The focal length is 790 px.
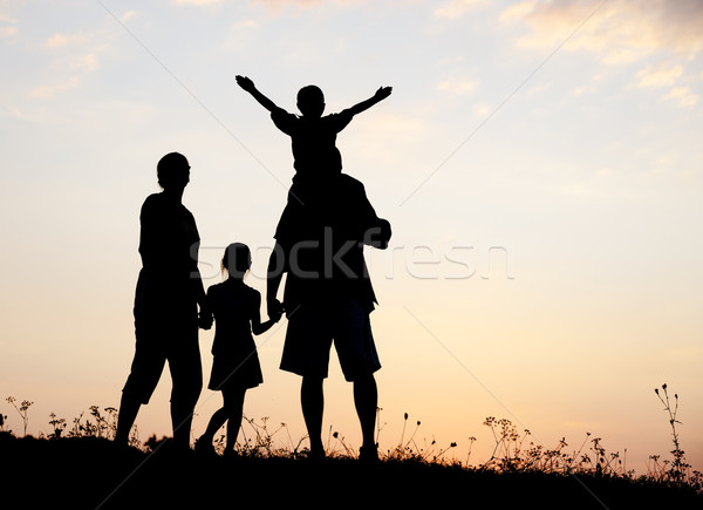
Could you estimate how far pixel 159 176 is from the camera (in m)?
6.71

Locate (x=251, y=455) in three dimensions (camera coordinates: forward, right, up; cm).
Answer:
(727, -92, -184)

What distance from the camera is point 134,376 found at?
6492 millimetres

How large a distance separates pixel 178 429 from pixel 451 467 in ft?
7.73

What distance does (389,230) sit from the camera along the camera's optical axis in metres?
6.30

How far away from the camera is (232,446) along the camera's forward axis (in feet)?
24.3

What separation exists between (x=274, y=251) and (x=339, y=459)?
1808mm

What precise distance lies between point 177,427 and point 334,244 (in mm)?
2039

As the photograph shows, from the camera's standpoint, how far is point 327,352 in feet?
20.4

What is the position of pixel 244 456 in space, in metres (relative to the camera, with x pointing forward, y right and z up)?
(7.15, -0.97, -1.82)

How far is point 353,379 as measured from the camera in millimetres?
6137

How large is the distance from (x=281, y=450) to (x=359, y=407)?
4.81 feet

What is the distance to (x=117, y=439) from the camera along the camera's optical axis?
6.49 meters

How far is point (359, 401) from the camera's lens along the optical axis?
6.14 metres

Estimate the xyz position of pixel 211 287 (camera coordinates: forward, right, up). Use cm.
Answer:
(751, -133, -31)

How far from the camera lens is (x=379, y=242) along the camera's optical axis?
20.6 feet

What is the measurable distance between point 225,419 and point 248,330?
88 centimetres

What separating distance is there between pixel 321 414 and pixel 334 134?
229 cm
